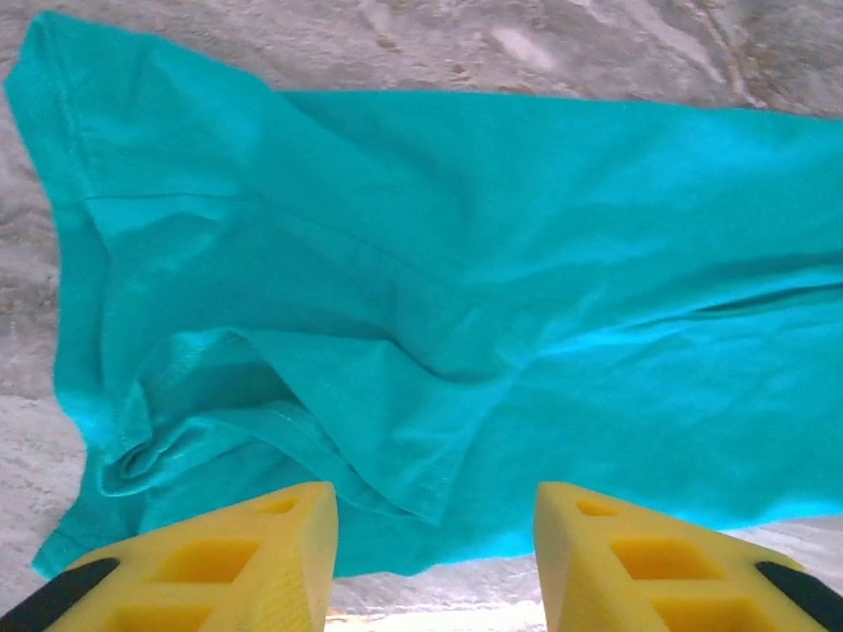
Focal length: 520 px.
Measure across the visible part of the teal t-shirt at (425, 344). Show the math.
True size: about 19.5 cm
Edge pixels: (424, 92), (426, 567)
Size in the image = sqrt((426 - 424)^2 + (567 - 92)^2) = 475 px
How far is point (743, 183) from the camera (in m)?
0.244
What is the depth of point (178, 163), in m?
0.189
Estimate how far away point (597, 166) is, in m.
0.233
